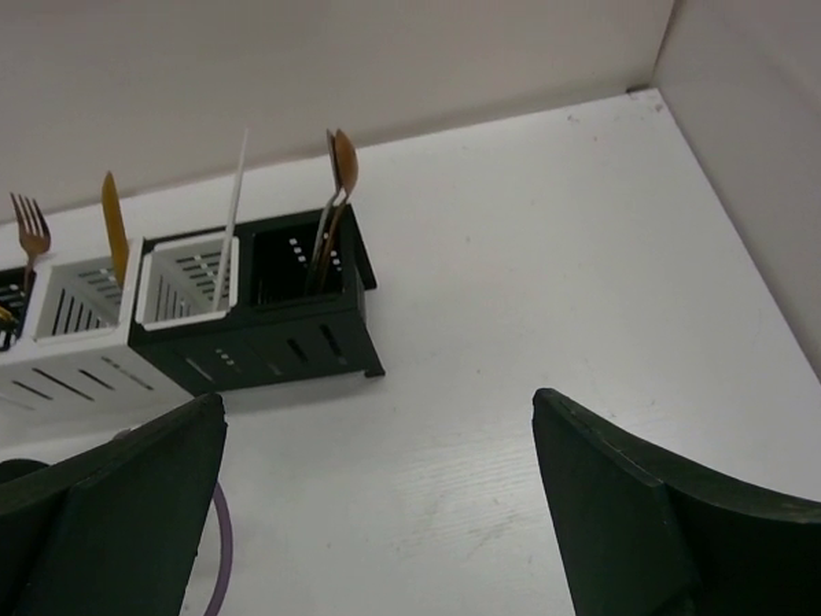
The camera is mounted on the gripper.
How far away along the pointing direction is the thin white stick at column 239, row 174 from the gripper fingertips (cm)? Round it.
29
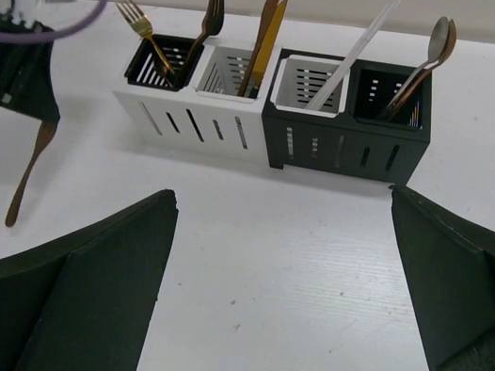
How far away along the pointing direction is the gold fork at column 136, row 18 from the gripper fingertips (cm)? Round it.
35
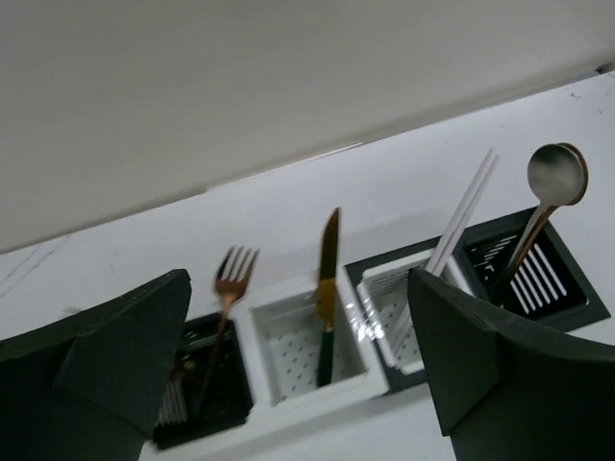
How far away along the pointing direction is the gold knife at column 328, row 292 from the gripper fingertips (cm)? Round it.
7
